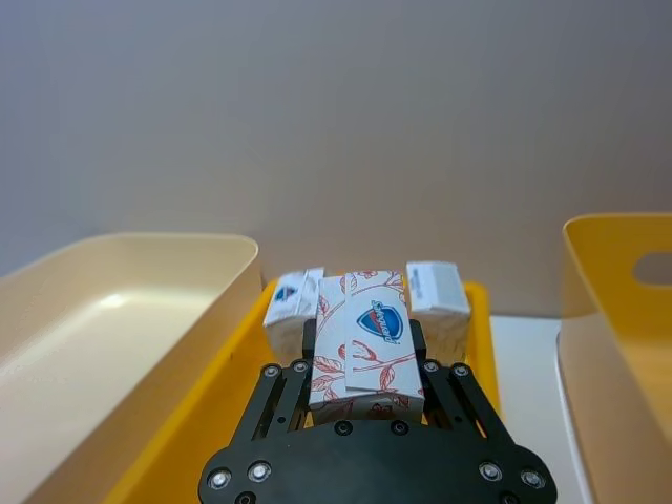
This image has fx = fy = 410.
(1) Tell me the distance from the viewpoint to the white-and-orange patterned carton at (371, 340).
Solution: approximately 14.6 centimeters
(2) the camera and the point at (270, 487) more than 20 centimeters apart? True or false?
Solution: false
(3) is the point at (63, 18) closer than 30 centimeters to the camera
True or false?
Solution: false
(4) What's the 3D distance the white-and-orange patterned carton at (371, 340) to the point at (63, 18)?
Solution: approximately 44.3 centimeters
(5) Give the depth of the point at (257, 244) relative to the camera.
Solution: approximately 44.7 centimeters
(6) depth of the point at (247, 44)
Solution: approximately 35.4 centimeters
